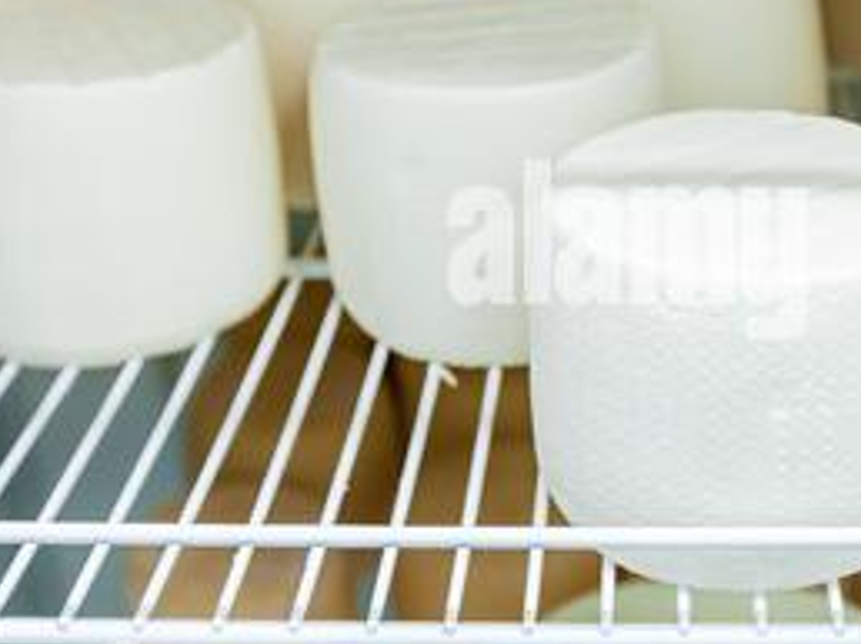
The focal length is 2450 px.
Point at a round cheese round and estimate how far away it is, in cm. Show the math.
Position in the image: (752, 338)
Edges: (692, 585), (802, 118)
Span in pixels = sqrt((802 - 692)**2 + (585 - 118)**2) = 480 px
True span ~ 11.3 cm
Depth = focal length * true span / span in pixels = 2450 * 11.3 / 480 = 57.7 cm
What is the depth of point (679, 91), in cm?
71.7
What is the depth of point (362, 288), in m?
0.666
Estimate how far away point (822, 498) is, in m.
0.582
